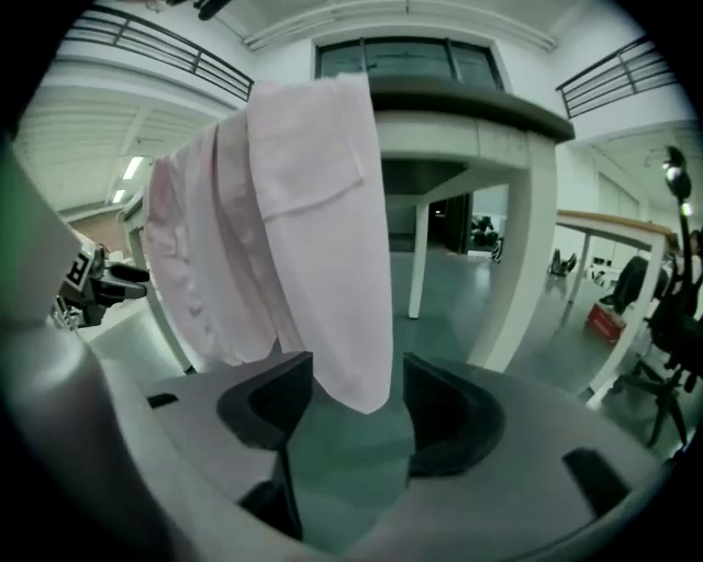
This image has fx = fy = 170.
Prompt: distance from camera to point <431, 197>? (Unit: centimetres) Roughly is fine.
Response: About 68cm.

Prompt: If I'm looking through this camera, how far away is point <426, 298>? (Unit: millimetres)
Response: 1340mm from the camera.

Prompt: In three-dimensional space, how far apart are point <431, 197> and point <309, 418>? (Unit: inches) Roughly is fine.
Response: About 44in apart.

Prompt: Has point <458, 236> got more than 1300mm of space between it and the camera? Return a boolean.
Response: true

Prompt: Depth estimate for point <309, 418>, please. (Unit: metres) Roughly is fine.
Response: Depth: 0.55m.

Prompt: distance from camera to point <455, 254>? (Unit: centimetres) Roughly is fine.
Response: It's roughly 257cm from the lens.

